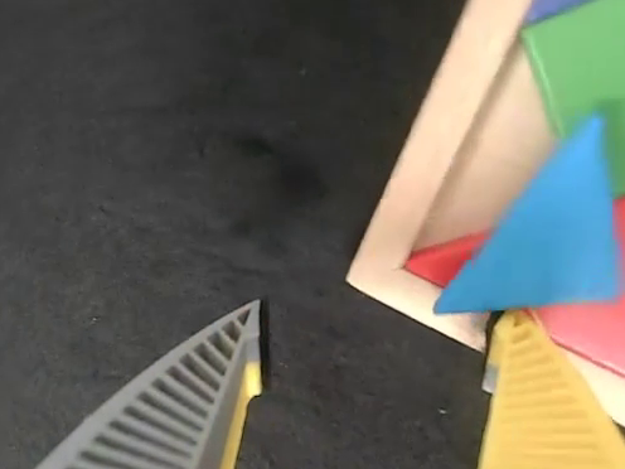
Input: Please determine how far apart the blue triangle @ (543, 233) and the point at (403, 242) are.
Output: 30 mm
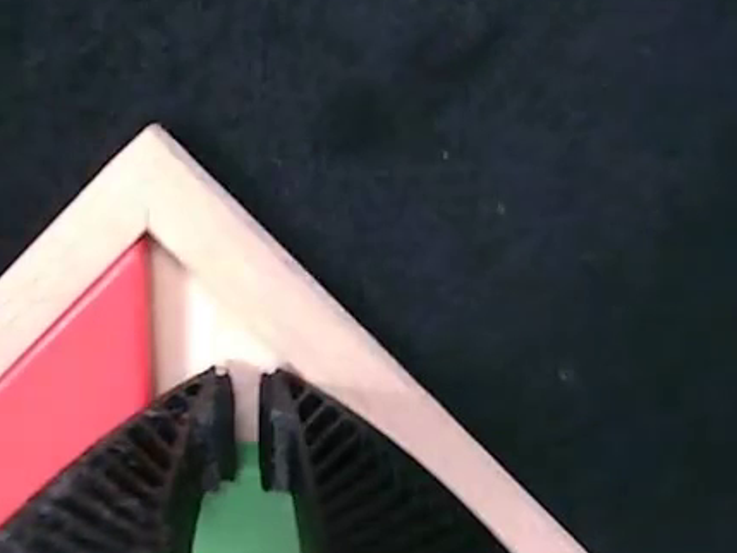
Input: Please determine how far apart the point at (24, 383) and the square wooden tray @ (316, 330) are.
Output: 47 mm
